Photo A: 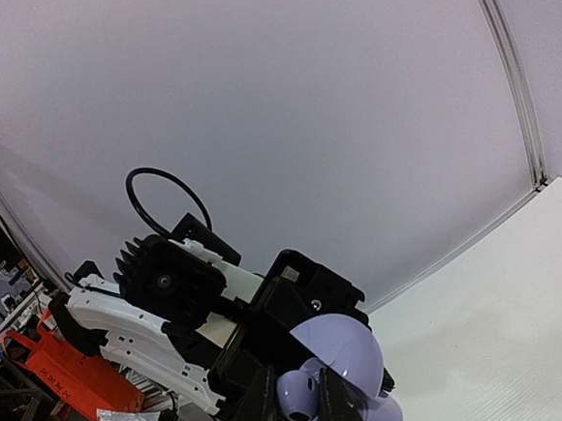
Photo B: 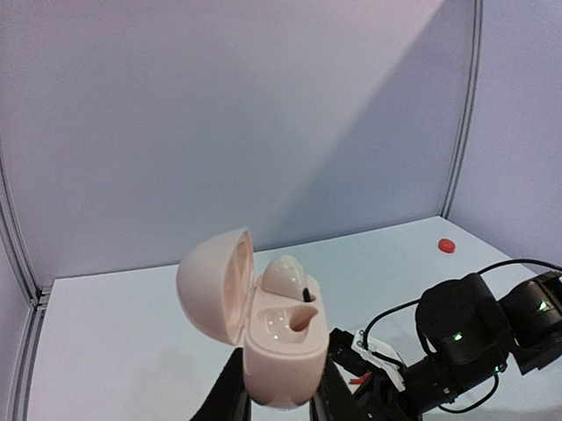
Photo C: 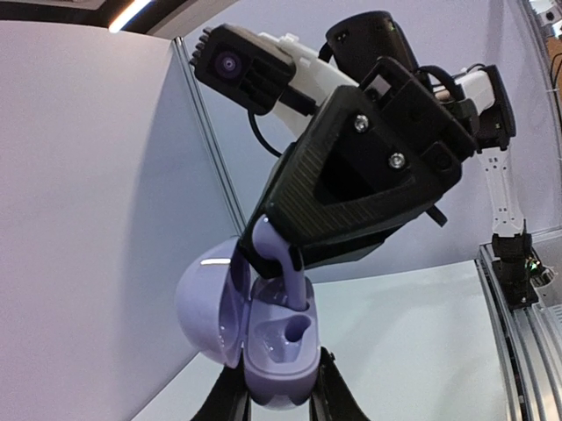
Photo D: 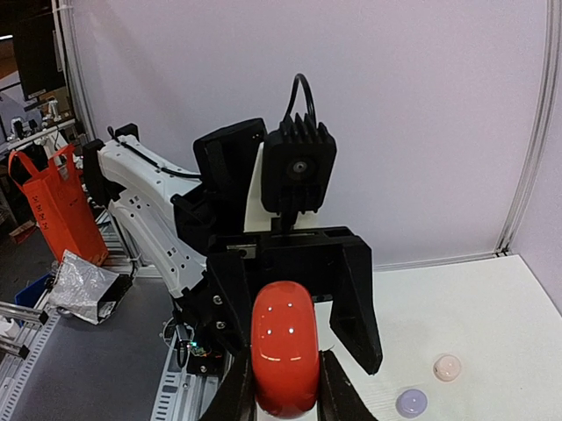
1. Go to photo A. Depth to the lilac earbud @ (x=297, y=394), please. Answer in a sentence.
The lilac earbud @ (x=297, y=394) lies at roughly 8.1 centimetres from the camera.
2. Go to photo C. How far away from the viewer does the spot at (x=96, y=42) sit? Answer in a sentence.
From where the picture was taken, the spot at (x=96, y=42) is about 61.4 centimetres away.
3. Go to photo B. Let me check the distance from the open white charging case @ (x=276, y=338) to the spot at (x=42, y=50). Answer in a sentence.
The direct distance between the open white charging case @ (x=276, y=338) and the spot at (x=42, y=50) works out to 54.4 centimetres.
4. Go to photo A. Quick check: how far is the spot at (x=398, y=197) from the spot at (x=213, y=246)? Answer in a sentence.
Measured point to point, the spot at (x=398, y=197) and the spot at (x=213, y=246) are 45.4 centimetres apart.
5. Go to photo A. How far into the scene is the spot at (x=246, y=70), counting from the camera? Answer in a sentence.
The range from the camera to the spot at (x=246, y=70) is 49.3 centimetres.
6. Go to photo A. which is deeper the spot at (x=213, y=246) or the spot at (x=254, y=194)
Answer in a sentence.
Depth comparison of the spot at (x=213, y=246) and the spot at (x=254, y=194): the farther is the spot at (x=254, y=194).
